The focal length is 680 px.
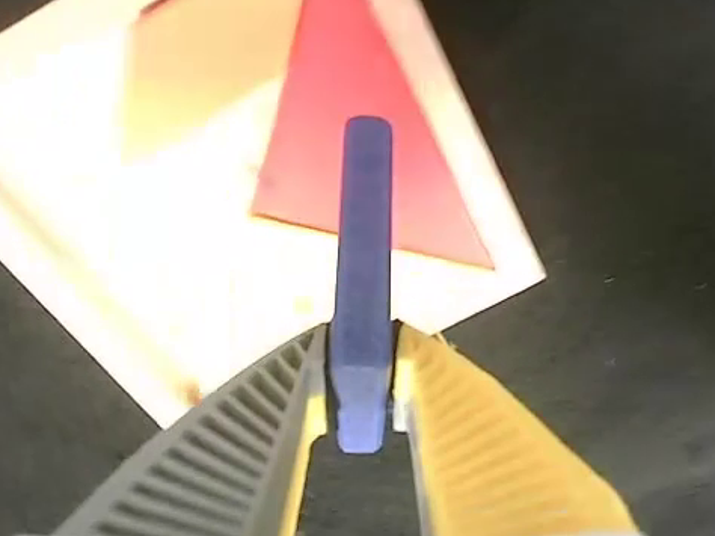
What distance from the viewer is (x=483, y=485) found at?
0.09 metres

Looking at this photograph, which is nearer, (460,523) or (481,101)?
(460,523)

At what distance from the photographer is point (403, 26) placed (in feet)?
0.53

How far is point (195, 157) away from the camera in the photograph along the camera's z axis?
0.18 metres

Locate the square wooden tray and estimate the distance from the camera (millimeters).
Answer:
(469, 172), 180 millimeters

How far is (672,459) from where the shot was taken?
0.796 ft

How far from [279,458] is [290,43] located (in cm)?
10.3

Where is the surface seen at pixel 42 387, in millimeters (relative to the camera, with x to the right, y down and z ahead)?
(-94, 35, 212)

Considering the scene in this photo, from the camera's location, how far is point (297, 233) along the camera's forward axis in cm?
18.8

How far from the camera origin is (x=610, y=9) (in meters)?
0.17

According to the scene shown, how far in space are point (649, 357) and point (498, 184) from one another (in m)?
0.08

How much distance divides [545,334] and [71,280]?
13.9 centimetres

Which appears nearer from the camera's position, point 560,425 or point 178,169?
point 178,169

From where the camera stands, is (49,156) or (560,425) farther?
(560,425)

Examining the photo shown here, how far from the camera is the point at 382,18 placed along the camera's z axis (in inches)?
6.30

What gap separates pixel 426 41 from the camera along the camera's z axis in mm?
163

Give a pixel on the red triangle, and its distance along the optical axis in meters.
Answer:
[316, 82], 0.165 meters

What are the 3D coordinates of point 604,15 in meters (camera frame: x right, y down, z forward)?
(0.061, -0.062, 0.165)

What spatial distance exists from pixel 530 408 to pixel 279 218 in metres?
0.11
